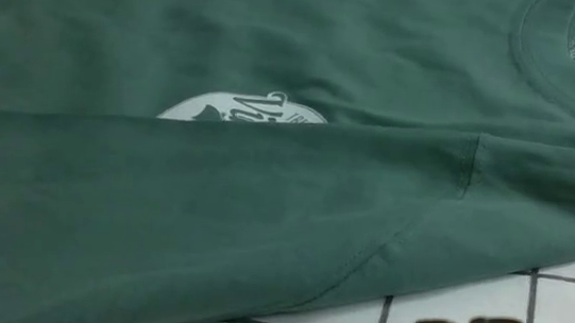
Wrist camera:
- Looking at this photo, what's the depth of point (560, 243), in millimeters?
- Approximately 341 millimeters.
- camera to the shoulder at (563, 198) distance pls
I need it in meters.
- About 0.359 meters.
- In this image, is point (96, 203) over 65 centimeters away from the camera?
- No
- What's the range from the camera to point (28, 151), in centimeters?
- Close to 40.4 centimeters.
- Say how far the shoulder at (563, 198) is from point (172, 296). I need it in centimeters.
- roughly 14.9 centimeters
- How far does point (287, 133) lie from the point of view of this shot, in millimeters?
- I'd estimate 397 millimeters.
